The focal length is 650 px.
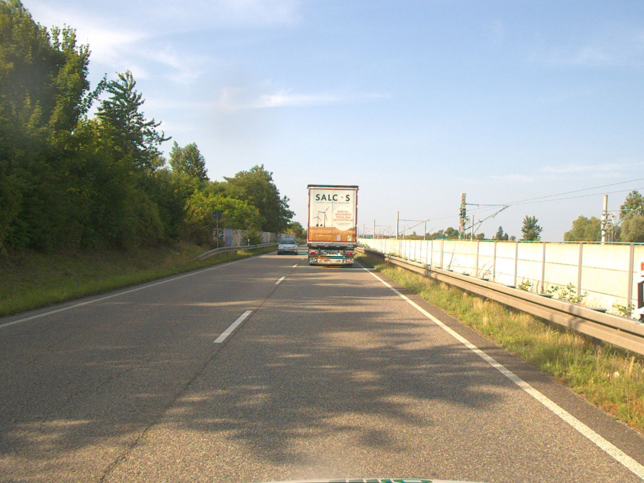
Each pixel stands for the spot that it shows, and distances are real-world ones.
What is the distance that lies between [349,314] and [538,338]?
441cm

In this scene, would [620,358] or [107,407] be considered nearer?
[107,407]

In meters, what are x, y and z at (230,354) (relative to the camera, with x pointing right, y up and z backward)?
(-1.18, -1.40, -8.51)

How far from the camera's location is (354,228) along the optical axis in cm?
3234

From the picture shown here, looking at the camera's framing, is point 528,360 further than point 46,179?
No

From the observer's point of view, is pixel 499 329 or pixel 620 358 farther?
pixel 499 329

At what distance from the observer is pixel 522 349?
8.75 m

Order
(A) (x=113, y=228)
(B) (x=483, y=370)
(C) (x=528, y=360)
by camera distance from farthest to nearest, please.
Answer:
1. (A) (x=113, y=228)
2. (C) (x=528, y=360)
3. (B) (x=483, y=370)

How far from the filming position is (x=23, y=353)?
856cm

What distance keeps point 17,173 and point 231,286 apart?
8963 millimetres

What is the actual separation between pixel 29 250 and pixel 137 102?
17.4 meters

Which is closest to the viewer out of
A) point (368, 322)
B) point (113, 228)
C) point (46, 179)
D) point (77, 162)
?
point (368, 322)

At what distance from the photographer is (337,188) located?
32440mm

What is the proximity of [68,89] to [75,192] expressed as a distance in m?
4.56

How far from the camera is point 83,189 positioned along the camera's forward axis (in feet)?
94.1

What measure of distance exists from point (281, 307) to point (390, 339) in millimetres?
4797

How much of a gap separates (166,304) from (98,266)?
12.5 metres

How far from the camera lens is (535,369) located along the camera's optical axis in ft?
25.7

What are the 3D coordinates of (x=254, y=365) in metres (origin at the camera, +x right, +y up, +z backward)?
(-0.82, -1.43, -7.92)

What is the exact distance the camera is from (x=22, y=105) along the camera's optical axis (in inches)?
1005

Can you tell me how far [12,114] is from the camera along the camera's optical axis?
2584 cm

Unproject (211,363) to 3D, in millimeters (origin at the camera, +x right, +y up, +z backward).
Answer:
(-1350, -1413, -7988)

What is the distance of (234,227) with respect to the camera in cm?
6220
